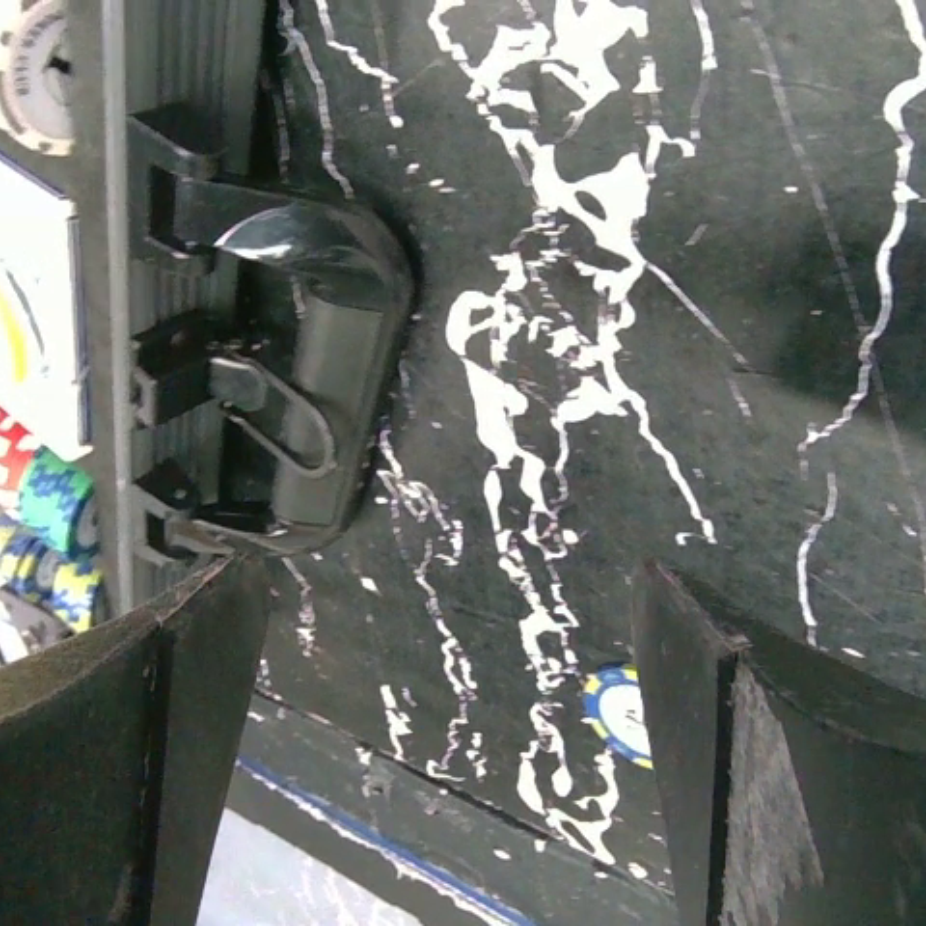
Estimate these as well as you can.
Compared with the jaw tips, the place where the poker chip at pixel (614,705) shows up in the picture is lower.
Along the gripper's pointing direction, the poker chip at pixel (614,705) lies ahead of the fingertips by 2.9 cm.
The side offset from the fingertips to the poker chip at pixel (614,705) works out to 4.8 cm right.
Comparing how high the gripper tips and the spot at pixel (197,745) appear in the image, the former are higher.
